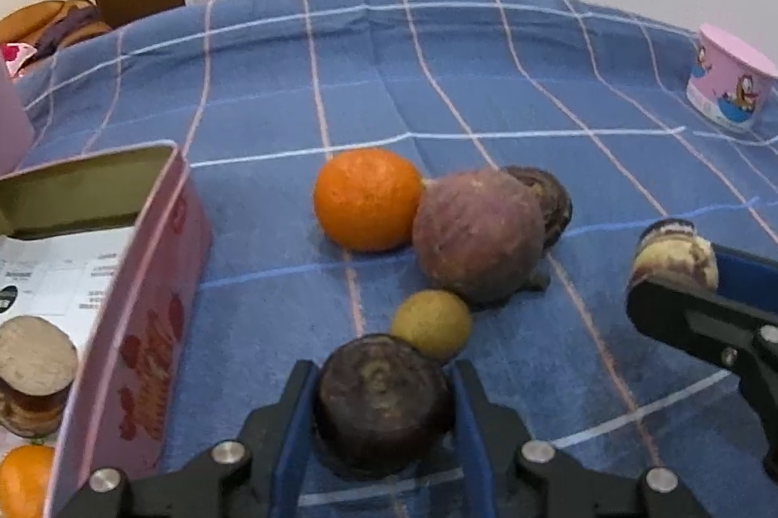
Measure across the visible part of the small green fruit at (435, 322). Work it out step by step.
Actual span ~ 2.5 cm
Edges: (401, 303), (467, 341)
Apparent span = sqrt((467 - 401)**2 + (341 - 303)**2) = 76 px
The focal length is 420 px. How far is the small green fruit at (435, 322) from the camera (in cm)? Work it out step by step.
Distance from the camera = focal length * actual span / apparent span = 420 * 2.5 / 76 = 13.8 cm
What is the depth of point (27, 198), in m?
0.168
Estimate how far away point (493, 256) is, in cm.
13.1
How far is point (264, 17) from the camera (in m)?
0.312
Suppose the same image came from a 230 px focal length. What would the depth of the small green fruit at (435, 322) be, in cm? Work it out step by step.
Distance from the camera = focal length * actual span / apparent span = 230 * 2.5 / 76 = 7.6 cm
